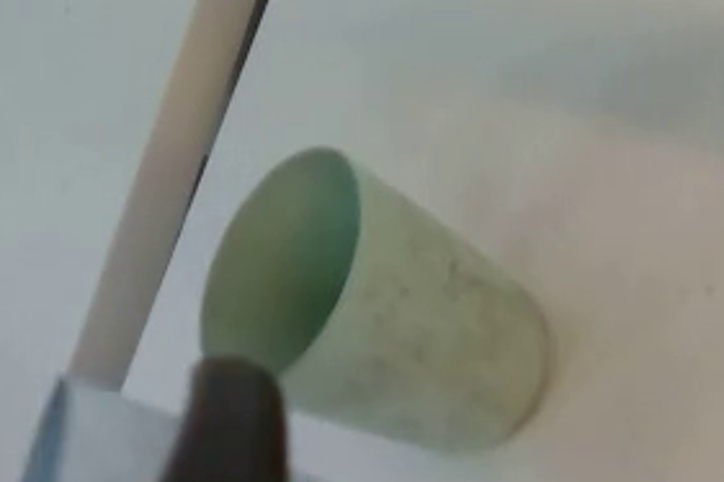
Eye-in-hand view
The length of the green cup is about 0.09 m.
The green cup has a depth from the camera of 0.38 m.
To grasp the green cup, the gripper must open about 0.06 m.
